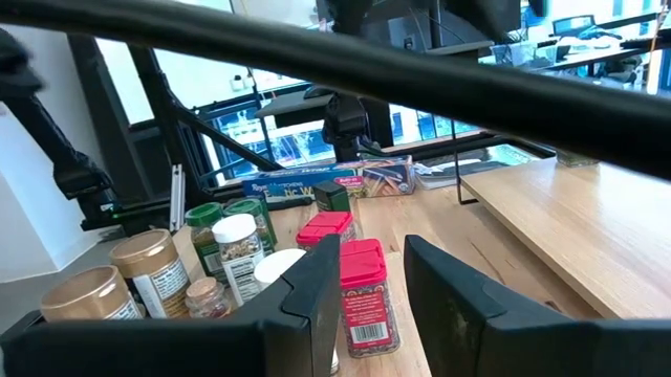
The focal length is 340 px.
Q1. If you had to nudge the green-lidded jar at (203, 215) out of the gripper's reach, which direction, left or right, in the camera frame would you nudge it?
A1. left

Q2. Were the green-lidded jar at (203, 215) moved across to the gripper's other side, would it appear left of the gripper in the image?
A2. no

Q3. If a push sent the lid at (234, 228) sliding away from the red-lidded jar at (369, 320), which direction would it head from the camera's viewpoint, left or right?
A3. left

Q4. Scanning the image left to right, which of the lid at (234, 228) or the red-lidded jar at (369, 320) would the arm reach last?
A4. the red-lidded jar

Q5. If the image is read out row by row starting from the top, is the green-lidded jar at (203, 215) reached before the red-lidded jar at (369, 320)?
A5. yes

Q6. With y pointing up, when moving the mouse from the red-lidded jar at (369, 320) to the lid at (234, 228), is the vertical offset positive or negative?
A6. positive

